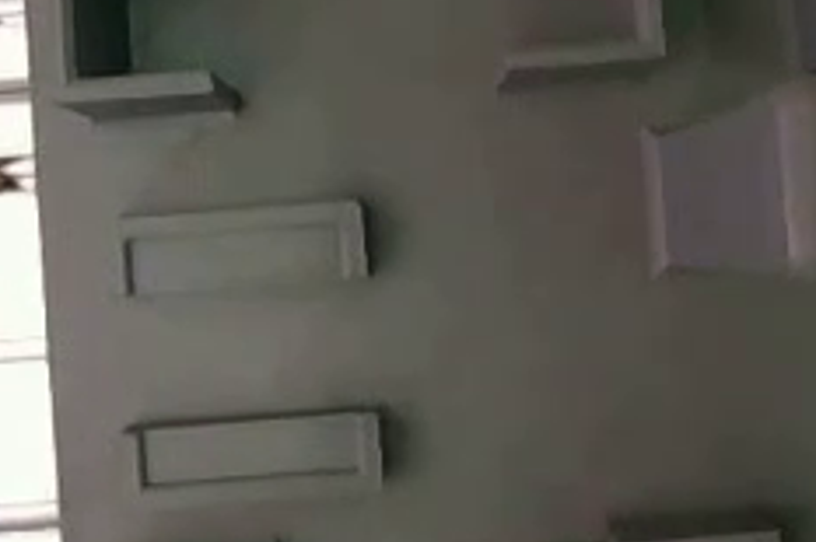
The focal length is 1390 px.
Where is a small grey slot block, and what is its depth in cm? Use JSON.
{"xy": [264, 246], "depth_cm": 31.1}
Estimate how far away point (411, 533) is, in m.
0.32
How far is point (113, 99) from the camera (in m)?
0.28
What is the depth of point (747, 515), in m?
0.32
